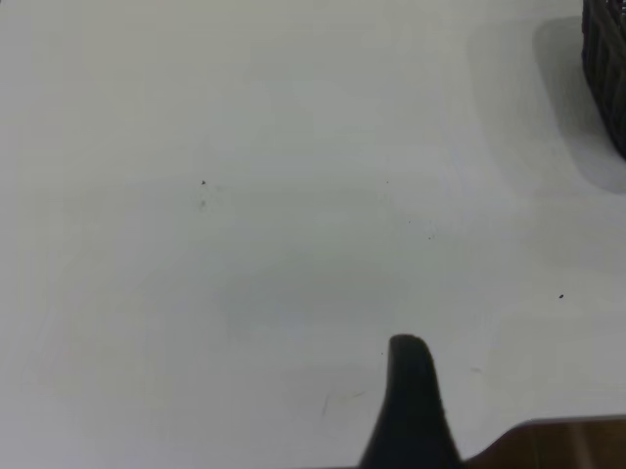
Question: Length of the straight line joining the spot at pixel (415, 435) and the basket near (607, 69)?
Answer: Around 486 mm

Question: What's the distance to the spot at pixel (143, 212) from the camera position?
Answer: Around 496 mm

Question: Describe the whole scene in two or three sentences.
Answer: A mostly bare, pale grey surface with a few small dark specks and marks fills the view. Part of a dark, textured, basket-like object shows at the upper right, casting a soft shadow. A blurred dark shape, probably part of the gripper, sticks up from the bottom edge, with a brown area at the lower right.

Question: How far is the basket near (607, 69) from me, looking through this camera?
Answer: Around 490 mm

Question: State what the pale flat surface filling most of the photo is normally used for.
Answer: Placing or working on things

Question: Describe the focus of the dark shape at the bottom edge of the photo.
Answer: Blurry and out of focus

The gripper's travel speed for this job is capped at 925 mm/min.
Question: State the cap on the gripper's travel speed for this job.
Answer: The gripper's travel speed is capped at 925 mm/min.

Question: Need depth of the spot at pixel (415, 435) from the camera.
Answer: Around 89 mm

